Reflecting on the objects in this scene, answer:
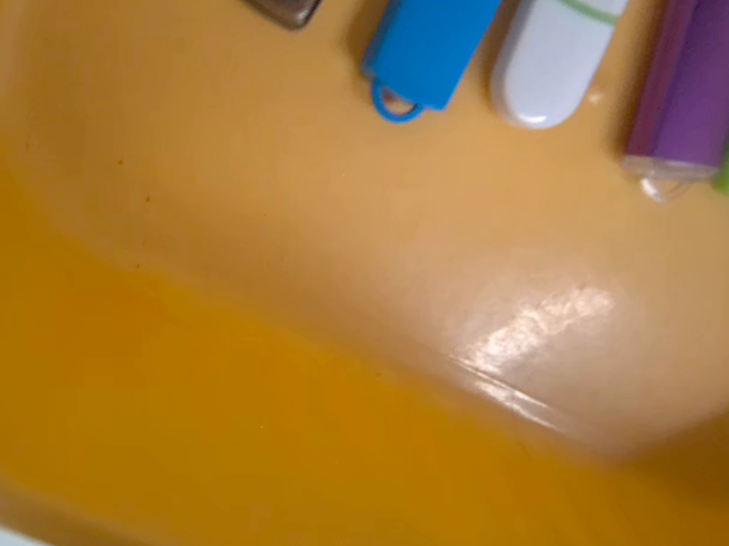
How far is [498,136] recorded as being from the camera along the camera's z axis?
0.418 feet

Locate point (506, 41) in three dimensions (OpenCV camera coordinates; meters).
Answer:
(0.024, -0.039, 0.119)

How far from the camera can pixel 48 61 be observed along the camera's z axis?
0.102 meters

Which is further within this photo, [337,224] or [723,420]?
[723,420]

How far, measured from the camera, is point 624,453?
157 millimetres

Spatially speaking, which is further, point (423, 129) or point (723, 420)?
point (723, 420)

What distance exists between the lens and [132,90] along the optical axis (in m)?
0.108

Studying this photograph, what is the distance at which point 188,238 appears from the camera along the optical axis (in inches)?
4.63

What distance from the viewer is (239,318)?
122 mm

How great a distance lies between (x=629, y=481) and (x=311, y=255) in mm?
90

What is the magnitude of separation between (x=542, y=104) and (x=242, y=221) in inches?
2.29

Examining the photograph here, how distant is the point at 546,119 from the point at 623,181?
24 millimetres

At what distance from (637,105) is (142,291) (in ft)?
0.330

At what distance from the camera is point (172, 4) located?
0.106 m

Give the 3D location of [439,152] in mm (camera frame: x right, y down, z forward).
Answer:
(13, -22, 126)

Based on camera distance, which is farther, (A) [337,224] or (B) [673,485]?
(B) [673,485]

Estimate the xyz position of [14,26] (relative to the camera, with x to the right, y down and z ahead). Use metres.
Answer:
(-0.062, -0.041, 0.098)

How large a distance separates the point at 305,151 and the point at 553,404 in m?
0.077

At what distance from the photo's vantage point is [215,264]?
120mm

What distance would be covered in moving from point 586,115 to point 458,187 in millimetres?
26

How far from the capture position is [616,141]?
13.3 cm
